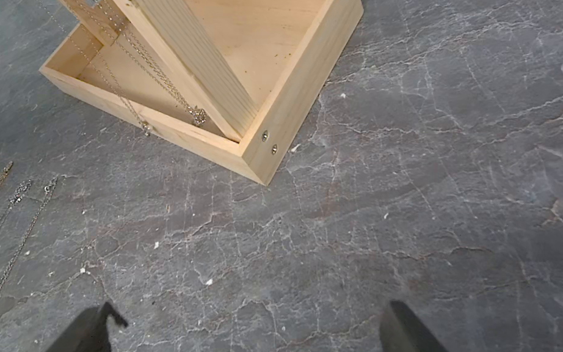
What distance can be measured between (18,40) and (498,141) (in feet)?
2.121

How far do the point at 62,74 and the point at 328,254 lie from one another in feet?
1.042

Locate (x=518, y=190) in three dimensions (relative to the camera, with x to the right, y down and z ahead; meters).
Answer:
(0.115, 0.005, 0.218)

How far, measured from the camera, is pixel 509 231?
0.695 feet

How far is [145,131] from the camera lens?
0.350 m

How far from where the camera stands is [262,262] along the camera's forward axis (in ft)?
0.829

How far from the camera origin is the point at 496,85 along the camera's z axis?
246mm

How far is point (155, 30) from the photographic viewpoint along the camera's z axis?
19.1 cm

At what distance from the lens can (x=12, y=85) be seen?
0.501 metres

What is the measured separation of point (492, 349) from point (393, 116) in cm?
12.4

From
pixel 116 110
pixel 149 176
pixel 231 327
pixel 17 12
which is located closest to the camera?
pixel 231 327

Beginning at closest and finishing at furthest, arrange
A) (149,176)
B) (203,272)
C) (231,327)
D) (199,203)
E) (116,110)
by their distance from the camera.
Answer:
(231,327), (203,272), (199,203), (149,176), (116,110)

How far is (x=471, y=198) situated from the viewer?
0.225m

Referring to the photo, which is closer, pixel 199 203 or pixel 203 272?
pixel 203 272

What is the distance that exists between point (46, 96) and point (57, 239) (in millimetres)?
205

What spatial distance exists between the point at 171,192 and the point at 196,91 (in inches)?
4.02

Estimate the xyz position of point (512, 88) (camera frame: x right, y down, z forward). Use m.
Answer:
(0.130, -0.048, 0.242)

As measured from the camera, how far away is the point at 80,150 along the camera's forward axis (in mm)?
375

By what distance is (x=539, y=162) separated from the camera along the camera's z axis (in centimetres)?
22.0

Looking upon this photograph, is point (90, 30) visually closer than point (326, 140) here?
No

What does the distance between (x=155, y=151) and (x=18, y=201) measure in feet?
0.515

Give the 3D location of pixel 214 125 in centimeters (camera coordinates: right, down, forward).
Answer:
(-4.8, -3.3, 27.8)

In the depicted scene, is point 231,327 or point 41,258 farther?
point 41,258
